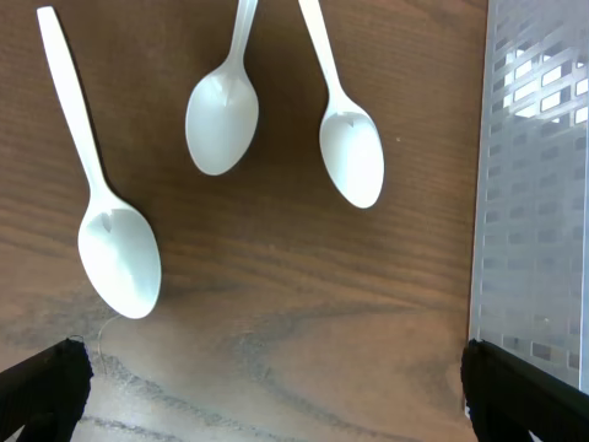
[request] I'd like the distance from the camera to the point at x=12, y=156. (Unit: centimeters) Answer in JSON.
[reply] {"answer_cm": 19.2}
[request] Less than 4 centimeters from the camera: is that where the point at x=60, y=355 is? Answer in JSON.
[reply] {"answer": false}
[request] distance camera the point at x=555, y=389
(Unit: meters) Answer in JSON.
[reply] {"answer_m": 0.070}
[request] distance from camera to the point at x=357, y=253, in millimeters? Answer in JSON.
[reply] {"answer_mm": 233}
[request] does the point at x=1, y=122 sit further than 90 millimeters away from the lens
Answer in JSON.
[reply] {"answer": true}
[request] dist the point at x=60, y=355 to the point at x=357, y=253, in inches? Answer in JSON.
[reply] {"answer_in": 6.8}
